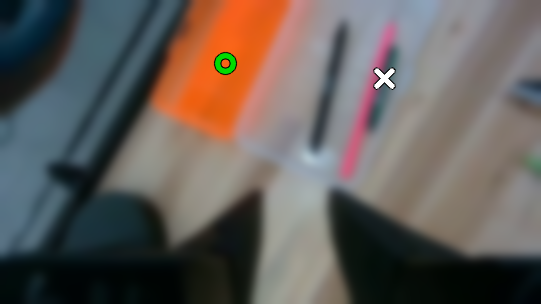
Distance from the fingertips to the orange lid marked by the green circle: 280 millimetres.
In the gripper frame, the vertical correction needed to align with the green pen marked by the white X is 36 millimetres up.
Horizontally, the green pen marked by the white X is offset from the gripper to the right.
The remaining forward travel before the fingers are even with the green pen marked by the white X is 175 millimetres.
